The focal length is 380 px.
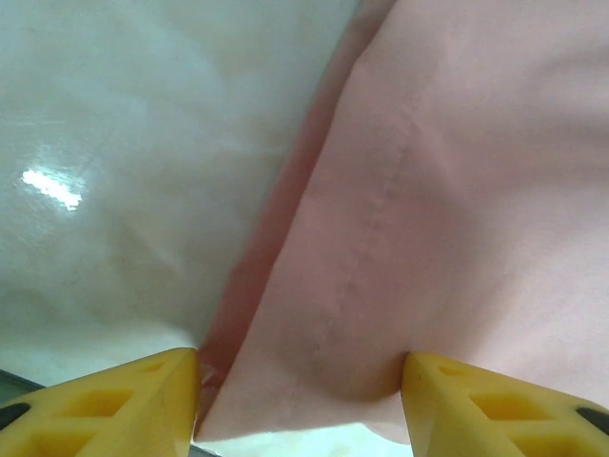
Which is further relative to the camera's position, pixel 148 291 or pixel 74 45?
pixel 148 291

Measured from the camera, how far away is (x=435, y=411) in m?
0.073

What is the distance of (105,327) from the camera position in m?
0.100

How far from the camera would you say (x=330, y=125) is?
0.096 metres

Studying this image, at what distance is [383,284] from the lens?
0.354 ft

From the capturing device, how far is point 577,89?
0.112 metres

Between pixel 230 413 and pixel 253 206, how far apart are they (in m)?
0.058

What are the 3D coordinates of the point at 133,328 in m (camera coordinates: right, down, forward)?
(-0.045, 0.027, 0.102)

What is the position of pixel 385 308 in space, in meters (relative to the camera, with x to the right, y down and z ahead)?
(0.026, 0.023, 0.109)

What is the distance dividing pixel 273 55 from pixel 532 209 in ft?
0.306

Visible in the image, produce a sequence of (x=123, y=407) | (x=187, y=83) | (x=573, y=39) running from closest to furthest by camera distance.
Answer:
(x=123, y=407) → (x=187, y=83) → (x=573, y=39)

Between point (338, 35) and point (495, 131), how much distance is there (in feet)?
0.181

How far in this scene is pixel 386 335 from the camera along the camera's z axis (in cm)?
11.1

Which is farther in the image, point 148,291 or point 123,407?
point 148,291

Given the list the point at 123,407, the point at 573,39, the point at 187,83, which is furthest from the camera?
the point at 573,39

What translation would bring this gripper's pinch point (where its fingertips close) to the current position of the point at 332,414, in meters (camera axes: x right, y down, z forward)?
(0.010, 0.021, 0.019)

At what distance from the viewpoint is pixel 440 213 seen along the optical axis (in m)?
0.109

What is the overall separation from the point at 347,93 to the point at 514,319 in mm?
96

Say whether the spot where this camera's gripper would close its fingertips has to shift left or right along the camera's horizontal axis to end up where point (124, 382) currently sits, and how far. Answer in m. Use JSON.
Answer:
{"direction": "left", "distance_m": 0.035}

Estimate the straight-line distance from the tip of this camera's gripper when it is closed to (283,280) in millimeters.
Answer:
23

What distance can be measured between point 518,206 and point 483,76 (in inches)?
1.65

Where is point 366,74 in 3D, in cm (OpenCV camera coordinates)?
(1.7, -4.0, 9.4)

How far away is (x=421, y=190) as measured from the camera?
0.345ft

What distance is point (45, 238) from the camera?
0.089m

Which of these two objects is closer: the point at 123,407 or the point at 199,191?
the point at 123,407

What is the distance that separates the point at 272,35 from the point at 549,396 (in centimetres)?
9.4

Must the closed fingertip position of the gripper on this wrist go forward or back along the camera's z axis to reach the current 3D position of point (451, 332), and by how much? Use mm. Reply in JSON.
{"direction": "forward", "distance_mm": 25}
